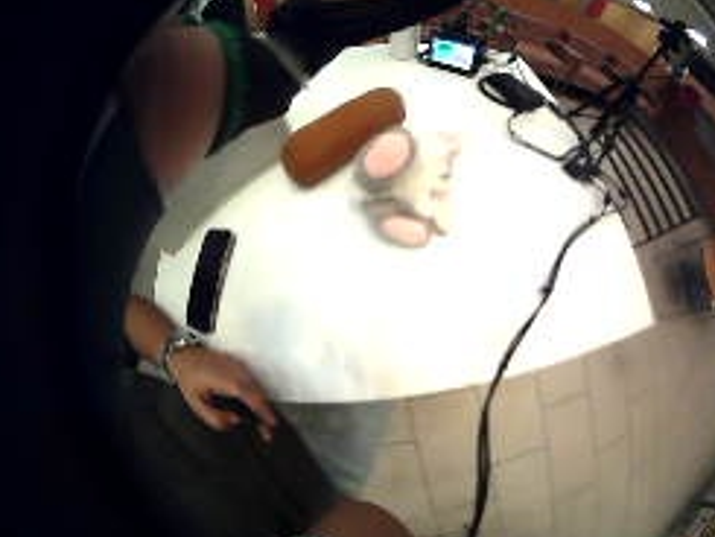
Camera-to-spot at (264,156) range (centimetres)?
approximately 34.9 centimetres
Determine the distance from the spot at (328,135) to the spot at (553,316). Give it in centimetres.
approximately 37.9 centimetres
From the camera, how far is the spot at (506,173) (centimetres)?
approximately 27.9 centimetres
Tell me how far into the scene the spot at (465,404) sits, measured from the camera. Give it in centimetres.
approximately 97.2 centimetres
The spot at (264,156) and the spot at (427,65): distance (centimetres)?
approximately 45.6 centimetres
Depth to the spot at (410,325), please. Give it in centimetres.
approximately 24.1 centimetres
